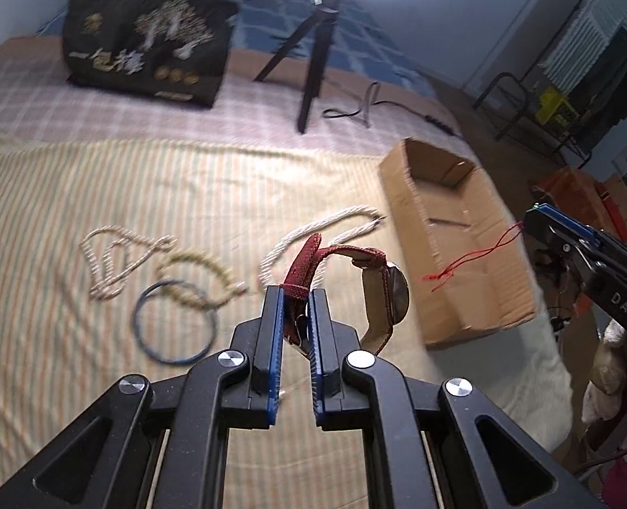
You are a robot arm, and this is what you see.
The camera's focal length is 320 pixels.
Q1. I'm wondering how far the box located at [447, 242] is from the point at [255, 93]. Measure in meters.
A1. About 0.351 m

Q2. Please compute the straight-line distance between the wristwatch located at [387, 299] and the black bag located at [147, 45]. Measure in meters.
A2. About 0.382 m

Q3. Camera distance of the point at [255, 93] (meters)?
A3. About 0.426 m

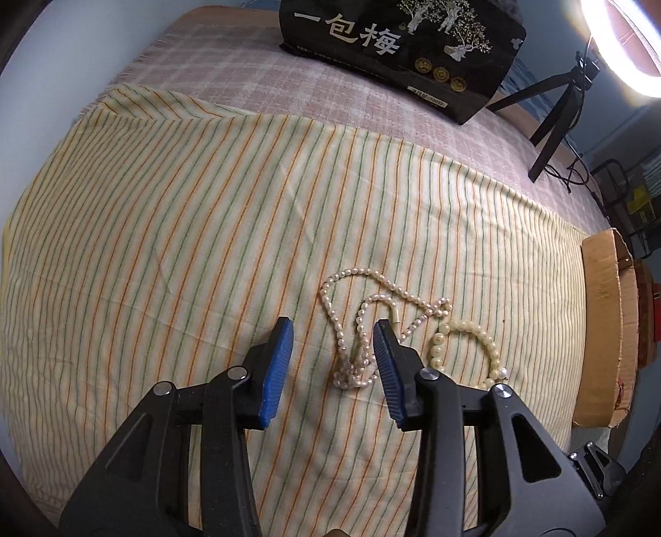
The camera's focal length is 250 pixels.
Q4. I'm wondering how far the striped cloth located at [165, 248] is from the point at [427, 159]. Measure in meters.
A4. About 0.202 m

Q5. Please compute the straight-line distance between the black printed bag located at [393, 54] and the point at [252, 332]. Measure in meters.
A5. About 0.264 m

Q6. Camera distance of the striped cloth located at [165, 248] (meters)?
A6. About 0.125 m

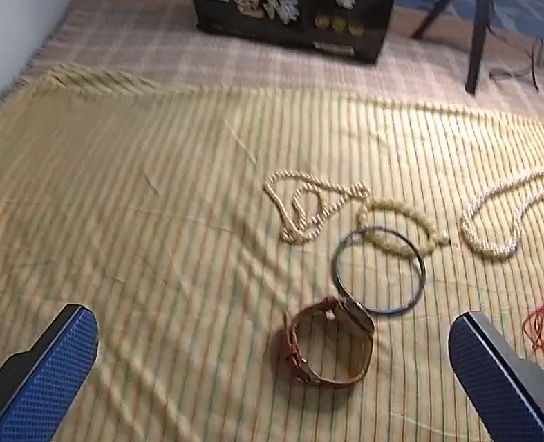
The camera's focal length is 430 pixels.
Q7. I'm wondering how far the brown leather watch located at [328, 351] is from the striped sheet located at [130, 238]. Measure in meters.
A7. About 0.160 m

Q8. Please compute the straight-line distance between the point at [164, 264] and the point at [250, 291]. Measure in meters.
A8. About 0.062 m

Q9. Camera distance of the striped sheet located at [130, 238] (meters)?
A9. About 0.299 m

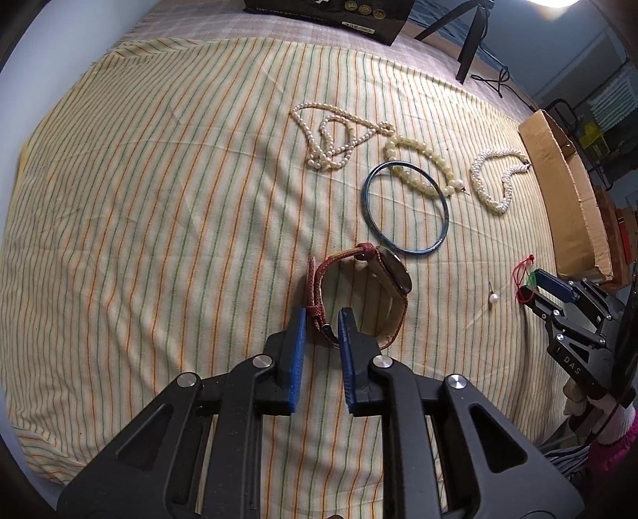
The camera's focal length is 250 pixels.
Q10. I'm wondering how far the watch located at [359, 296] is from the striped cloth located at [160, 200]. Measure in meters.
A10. About 0.136 m

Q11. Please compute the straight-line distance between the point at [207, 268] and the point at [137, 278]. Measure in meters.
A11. About 0.046 m

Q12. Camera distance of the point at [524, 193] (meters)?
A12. About 0.215 m

